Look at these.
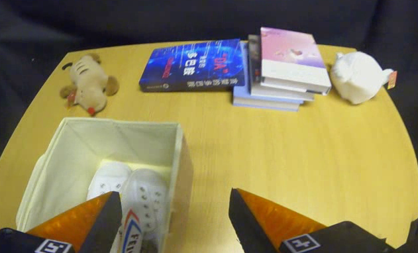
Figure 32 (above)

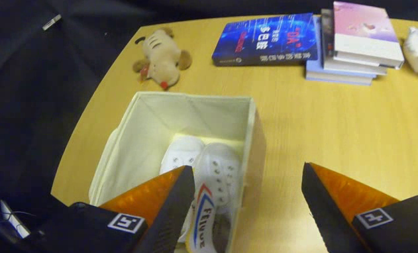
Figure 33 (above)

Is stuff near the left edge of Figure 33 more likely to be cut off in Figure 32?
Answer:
Yes
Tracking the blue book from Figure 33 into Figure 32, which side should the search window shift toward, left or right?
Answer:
Left
